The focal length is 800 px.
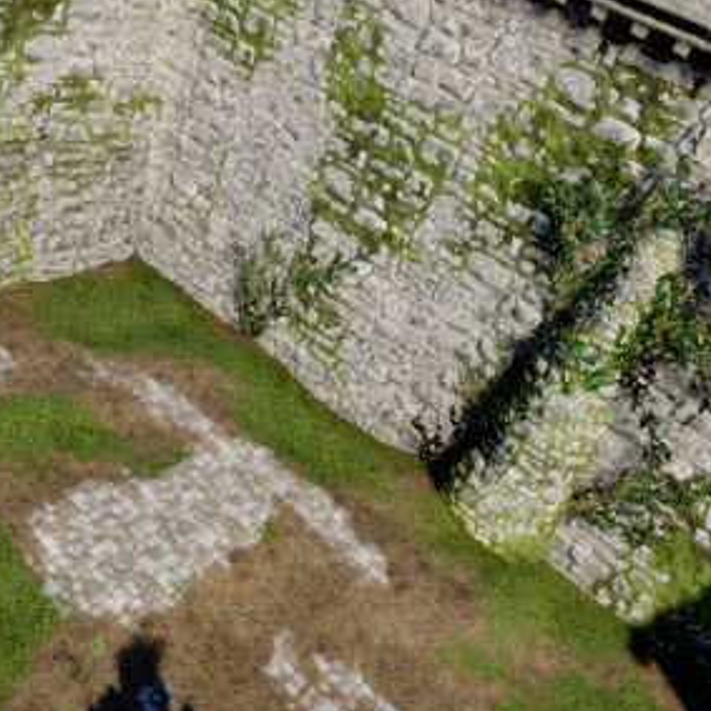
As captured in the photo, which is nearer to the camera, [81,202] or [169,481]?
[169,481]

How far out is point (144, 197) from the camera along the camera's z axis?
2689 cm

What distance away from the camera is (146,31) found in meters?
23.6

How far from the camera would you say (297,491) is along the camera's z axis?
20969 mm

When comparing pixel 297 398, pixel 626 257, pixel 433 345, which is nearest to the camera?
pixel 626 257

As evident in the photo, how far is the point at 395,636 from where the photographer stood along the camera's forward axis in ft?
61.1

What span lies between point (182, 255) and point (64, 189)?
183 inches

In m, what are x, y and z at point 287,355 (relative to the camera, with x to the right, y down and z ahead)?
(-2.21, -0.02, 25.65)

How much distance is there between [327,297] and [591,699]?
42.1 feet

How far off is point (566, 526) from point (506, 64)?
480 inches

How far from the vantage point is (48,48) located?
69.5 feet

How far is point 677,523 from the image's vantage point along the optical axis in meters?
20.5

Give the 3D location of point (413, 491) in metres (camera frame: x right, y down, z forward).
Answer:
(1.56, 3.74, 22.39)

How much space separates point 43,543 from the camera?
1682 cm

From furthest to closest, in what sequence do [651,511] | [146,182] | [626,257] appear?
[146,182] → [651,511] → [626,257]

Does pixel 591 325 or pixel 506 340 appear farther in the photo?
pixel 506 340

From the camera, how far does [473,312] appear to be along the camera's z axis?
21.8 metres

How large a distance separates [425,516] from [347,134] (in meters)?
10.7

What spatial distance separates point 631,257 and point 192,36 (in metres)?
14.6

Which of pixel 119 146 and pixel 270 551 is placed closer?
pixel 270 551

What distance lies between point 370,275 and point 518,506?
761 centimetres

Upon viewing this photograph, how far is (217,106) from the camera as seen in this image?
24.4 meters

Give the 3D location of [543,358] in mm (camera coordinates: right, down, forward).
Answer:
(4729, 46, 20474)
